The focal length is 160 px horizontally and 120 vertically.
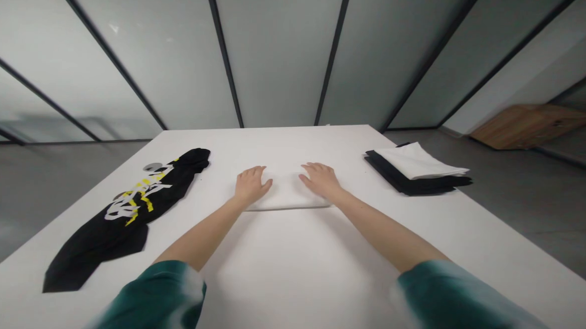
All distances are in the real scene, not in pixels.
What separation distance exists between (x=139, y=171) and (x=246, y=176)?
0.484m

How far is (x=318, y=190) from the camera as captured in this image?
411 millimetres

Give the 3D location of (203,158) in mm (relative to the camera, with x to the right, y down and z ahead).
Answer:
(-374, -33, 610)

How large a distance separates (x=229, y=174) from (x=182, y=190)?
0.162 metres

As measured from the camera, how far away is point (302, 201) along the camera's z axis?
1.436ft

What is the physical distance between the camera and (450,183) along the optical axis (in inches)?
21.54

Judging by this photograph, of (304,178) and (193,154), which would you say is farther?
(193,154)

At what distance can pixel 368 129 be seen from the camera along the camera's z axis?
0.965m

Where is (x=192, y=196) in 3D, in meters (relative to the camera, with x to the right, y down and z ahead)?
(-0.317, 0.134, 0.452)

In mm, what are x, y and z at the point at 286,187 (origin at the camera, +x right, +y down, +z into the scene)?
(-23, 96, 479)

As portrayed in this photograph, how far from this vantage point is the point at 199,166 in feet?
1.872

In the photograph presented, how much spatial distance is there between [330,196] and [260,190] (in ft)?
0.587

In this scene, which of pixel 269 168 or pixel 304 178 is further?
pixel 269 168

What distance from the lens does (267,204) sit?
42.4 centimetres

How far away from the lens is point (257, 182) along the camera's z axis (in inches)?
16.24

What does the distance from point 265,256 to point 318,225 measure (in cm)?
15.3

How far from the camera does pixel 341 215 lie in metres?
0.413

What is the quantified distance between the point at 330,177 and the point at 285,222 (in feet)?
0.654

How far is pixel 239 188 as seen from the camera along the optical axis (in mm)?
402

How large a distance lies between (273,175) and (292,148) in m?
0.257
